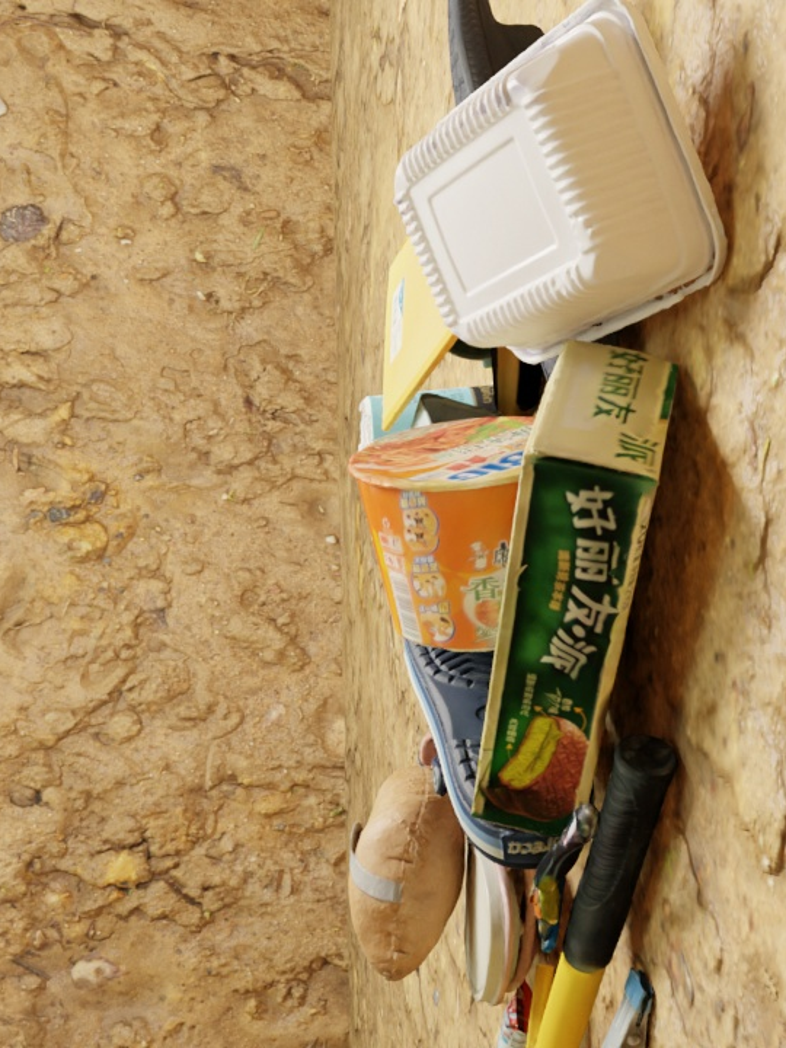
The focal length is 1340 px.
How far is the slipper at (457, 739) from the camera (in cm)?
84.8
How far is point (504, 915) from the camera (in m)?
0.936
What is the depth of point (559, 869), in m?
0.683
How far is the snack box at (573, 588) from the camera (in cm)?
68.2
